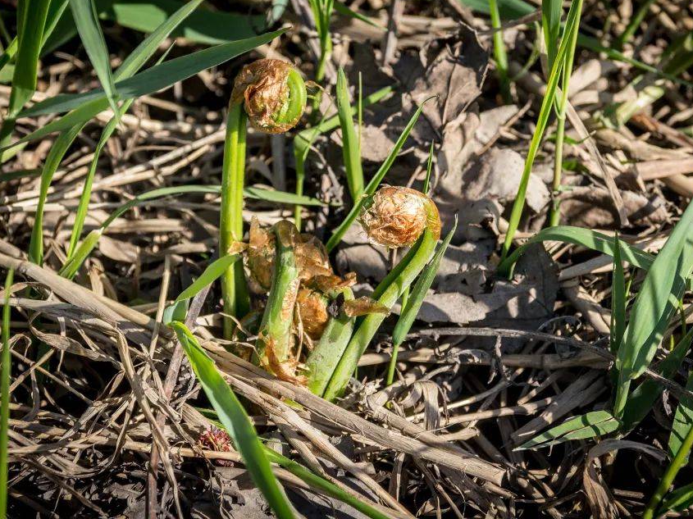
**Ignore everything else; how wide is the narrow grass leaf at (156, 74)? I need it in inches. Tell me briefly.**
Close to 0.3 inches.

**Looking at the young fern shoot at (264, 115), how wide is it? I need it in inches. Tell me briefly.**
I'd say 0.8 inches.

**Report the point-to-point distance between the narrow grass leaf at (156, 74) and the green grass blade at (108, 130). I need it in inches. Tell me briefly.**
About 1.4 inches apart.

**Can u tell how long the young fern shoot at (264, 115) is
I need it in inches. Tell me briefly.**
It's about 3.4 inches long.

**How far does the green grass blade at (108, 130) lie from the point of view of this shot? I need it in inches. Tell me briefly.**
Approximately 11.0 inches.

